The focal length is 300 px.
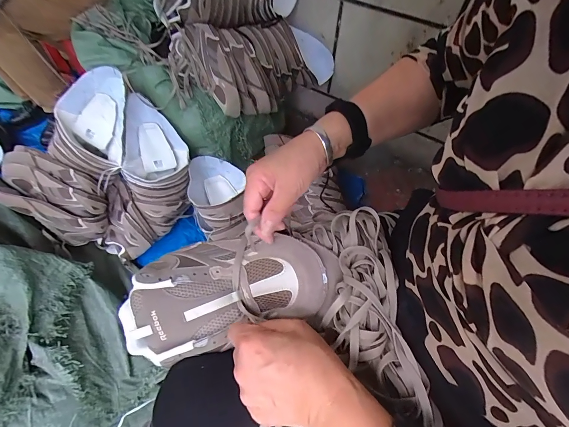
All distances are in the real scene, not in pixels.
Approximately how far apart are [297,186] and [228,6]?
0.582 m

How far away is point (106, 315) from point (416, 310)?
2.443ft

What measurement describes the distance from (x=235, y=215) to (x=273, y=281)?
1.568ft

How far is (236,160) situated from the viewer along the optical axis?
3.115 feet

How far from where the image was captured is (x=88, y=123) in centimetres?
82.0

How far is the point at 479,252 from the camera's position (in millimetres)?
165

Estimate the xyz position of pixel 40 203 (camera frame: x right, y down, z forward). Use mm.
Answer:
(-583, -24, 718)

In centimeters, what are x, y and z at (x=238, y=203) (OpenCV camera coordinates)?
(-11.9, -2.5, 76.8)

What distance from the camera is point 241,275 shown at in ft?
1.101

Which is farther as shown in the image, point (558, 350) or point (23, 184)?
point (23, 184)

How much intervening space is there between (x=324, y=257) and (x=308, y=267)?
0.030m

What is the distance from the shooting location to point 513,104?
168 millimetres

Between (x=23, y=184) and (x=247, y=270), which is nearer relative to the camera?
(x=247, y=270)

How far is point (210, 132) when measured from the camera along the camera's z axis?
87.6 cm

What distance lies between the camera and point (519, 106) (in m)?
0.166

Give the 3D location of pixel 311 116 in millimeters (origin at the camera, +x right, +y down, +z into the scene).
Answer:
(108, -385, 1191)

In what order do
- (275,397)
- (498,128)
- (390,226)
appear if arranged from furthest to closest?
(390,226), (275,397), (498,128)

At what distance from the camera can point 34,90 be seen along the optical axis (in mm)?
1084

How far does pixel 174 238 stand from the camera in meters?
0.951

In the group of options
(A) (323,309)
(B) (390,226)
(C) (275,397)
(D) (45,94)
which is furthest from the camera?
(D) (45,94)

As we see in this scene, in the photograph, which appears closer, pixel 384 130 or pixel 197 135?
pixel 384 130

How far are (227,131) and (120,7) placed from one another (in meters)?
0.627

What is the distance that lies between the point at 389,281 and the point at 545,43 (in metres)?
0.225
